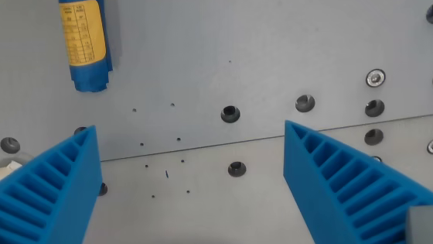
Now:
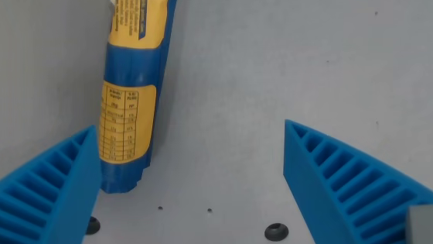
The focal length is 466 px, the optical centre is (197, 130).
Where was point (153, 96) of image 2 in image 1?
[96, 7]
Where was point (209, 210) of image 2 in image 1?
[172, 104]
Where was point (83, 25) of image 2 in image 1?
out of view
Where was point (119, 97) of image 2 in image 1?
[70, 11]
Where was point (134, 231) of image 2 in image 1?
[120, 134]
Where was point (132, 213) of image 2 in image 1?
[114, 118]
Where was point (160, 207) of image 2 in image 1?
[133, 110]
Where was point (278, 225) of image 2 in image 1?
[230, 107]
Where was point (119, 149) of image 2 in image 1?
[81, 53]
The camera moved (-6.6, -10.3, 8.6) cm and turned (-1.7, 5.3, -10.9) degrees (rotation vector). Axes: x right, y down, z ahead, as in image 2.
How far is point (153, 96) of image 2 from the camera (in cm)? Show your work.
Same point in image 1: (96, 7)
Lens distortion: small
Without the rotation = (96, 7) rotated by (1.7, -5.3, 10.9) degrees = (76, -32)
Disparity in y = -32 - 96 = -128 px
Pixels from centre = -32 - 130 = -162 px
Depth = (focal length · move down - pixels from centre · move ahead) / disparity = (466 · (-10.3) - (-162) · 8.6) / (-128) = (-4799.8 - (-1393.2)) / (-128) = -3406.6 / (-128) = 26.6 cm
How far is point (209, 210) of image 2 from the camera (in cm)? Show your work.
Same point in image 1: (172, 104)
Lens distortion: small
Without the rotation = (172, 104) rotated by (1.7, -5.3, 10.9) degrees = (135, 81)
Disparity in y = 81 - 210 = -129 px
Pixels from centre = 81 - 130 = -49 px
Depth = (focal length · move down - pixels from centre · move ahead) / disparity = (466 · (-10.3) - (-49) · 8.6) / (-129) = (-4799.8 - (-421.4)) / (-129) = -4378.4 / (-129) = 33.9 cm
